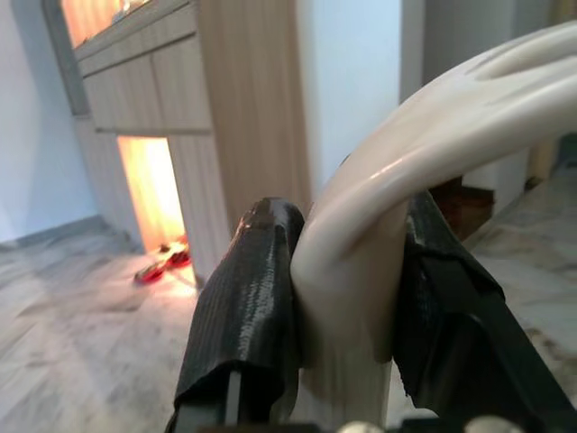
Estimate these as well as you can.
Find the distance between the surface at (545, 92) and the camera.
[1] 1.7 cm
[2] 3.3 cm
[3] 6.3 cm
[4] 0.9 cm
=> 3
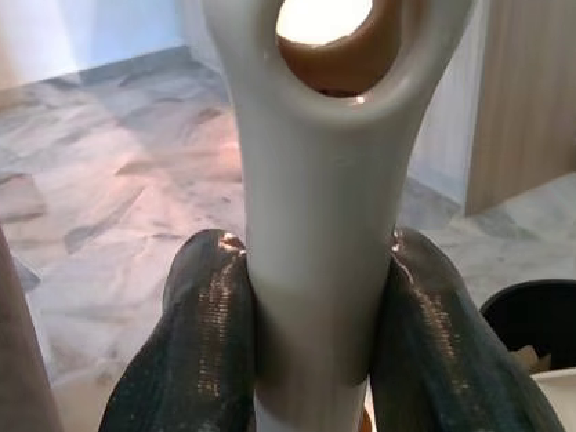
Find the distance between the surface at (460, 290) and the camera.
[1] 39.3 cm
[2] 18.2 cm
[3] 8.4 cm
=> 3
